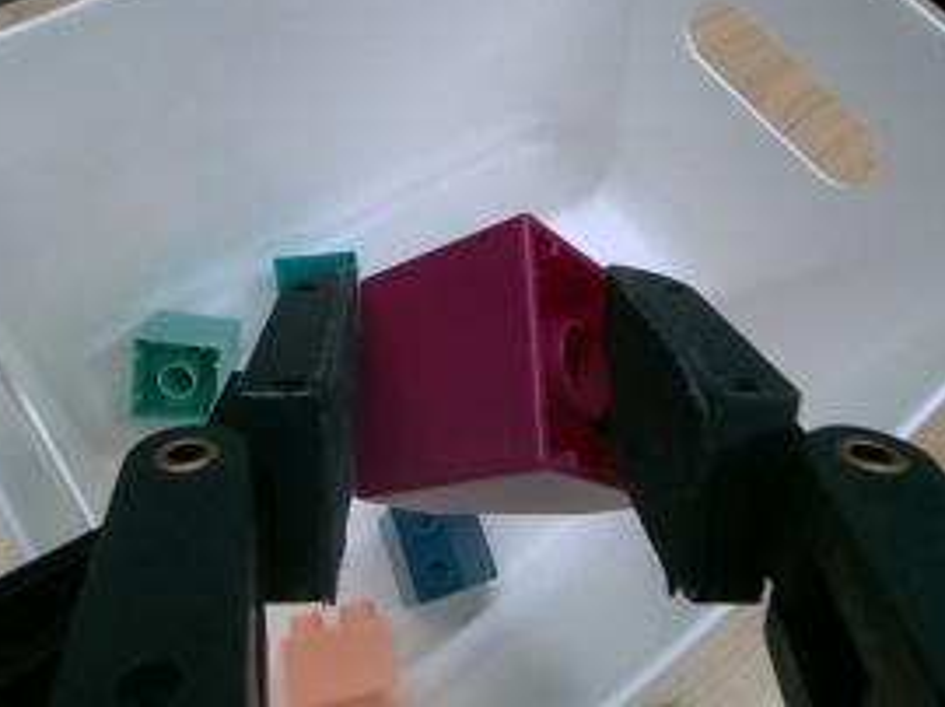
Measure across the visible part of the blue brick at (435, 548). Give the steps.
Actual span ~ 3.2 cm
Endpoints: (394, 561), (485, 534)
Span in the image = sqrt((485 - 394)**2 + (561 - 534)**2) = 95 px
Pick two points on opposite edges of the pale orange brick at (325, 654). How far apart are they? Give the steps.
Actual span ~ 3.3 cm
Endpoints: (281, 654), (393, 654)
Span in the image = 393 - 281 = 112 px
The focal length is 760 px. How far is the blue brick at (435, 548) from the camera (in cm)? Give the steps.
Depth = focal length * actual span / span in the image = 760 * 3.2 / 95 = 25.6 cm
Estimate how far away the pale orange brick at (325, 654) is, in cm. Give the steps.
Depth = focal length * actual span / span in the image = 760 * 3.3 / 112 = 22.4 cm
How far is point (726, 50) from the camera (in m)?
0.410
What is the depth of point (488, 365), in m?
0.095
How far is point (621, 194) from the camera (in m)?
0.340
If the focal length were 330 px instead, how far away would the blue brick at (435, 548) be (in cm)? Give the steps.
Depth = focal length * actual span / span in the image = 330 * 3.2 / 95 = 11.1 cm
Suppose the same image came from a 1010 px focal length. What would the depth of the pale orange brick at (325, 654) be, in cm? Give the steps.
Depth = focal length * actual span / span in the image = 1010 * 3.3 / 112 = 29.8 cm
